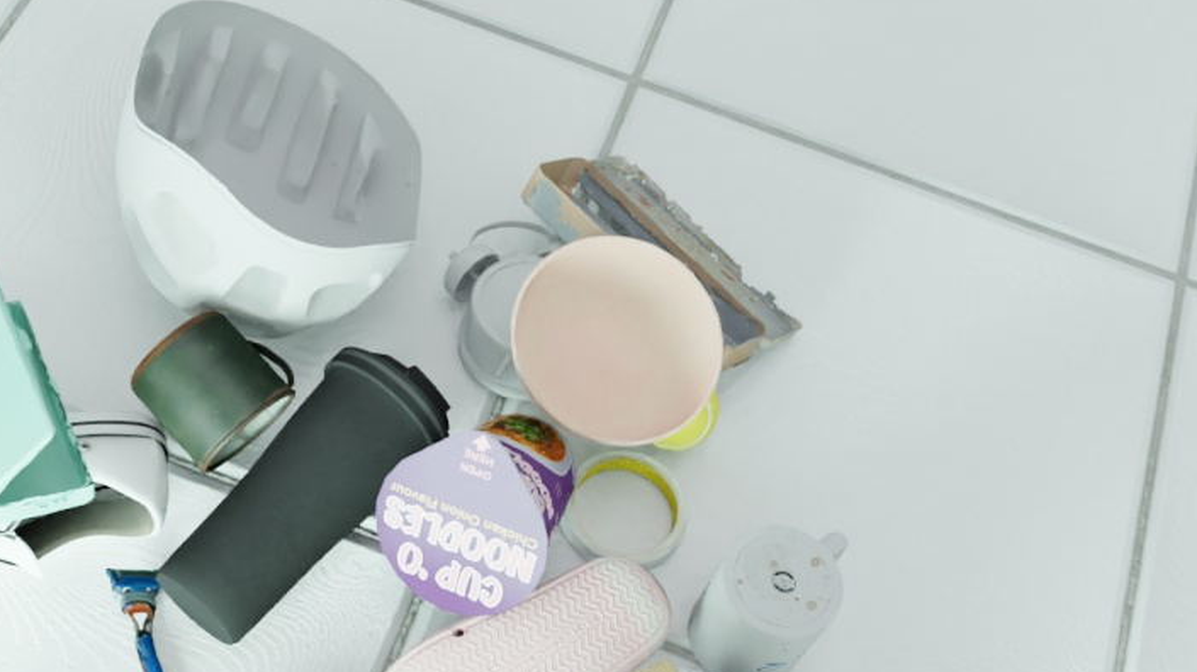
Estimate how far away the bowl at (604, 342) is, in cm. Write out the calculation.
Edges: (510, 343), (723, 343)
True size ≈ 15.2 cm
Size in pixels = 723 - 510 = 213 px
Focal length ≈ 1560 px
Depth = focal length * true size / size in pixels = 1560 * 15.2 / 213 = 111.3 cm
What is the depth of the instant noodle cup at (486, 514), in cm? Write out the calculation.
Edges: (496, 417), (496, 614)
True size ≈ 13.6 cm
Size in pixels = 614 - 417 = 197 px
Depth = focal length * true size / size in pixels = 1560 * 13.6 / 197 = 107.7 cm
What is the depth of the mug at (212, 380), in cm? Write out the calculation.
Edges: (166, 334), (257, 438)
True size ≈ 9.6 cm
Size in pixels = sqrt((257 - 166)^2 + (438 - 334)^2) = 138 px
Depth = focal length * true size / size in pixels = 1560 * 9.6 / 138 = 108.5 cm
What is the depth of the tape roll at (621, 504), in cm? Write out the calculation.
Edges: (559, 527), (684, 527)
True size ≈ 9.2 cm
Size in pixels = 684 - 559 = 125 px
Depth = focal length * true size / size in pixels = 1560 * 9.2 / 125 = 114.8 cm
